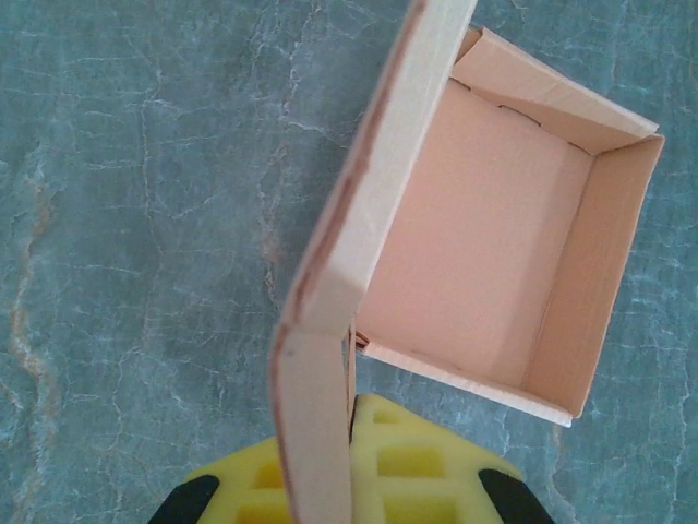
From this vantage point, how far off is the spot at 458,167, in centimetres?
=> ~22.0 centimetres
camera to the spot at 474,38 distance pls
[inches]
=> ~7.4 inches
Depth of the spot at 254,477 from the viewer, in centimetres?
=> ~6.5 centimetres
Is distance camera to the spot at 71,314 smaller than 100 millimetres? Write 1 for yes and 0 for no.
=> 0
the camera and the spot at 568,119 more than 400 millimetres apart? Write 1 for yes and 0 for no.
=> 0
